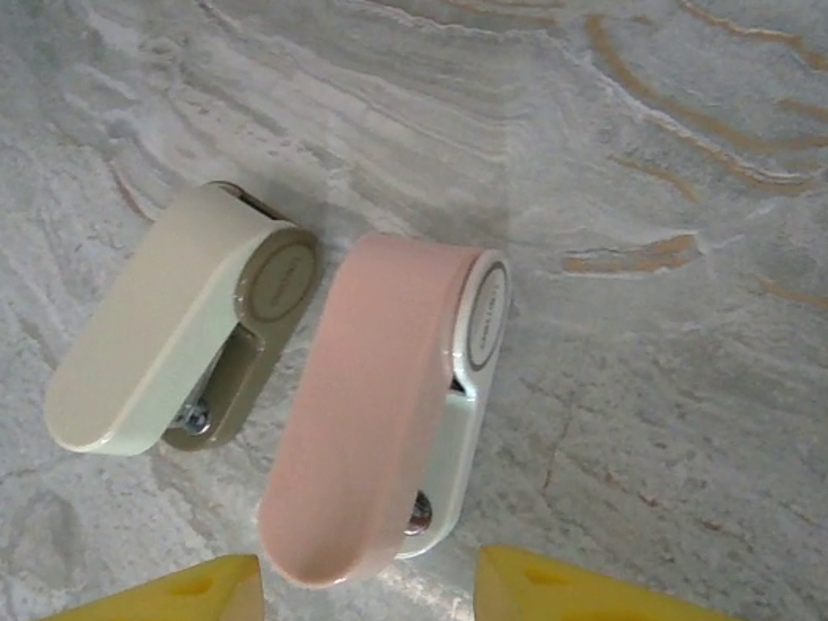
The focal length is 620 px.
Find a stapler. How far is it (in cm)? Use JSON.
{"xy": [173, 360], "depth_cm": 12.4}
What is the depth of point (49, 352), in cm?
19.2
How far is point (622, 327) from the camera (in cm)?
11.8
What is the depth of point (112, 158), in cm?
18.3
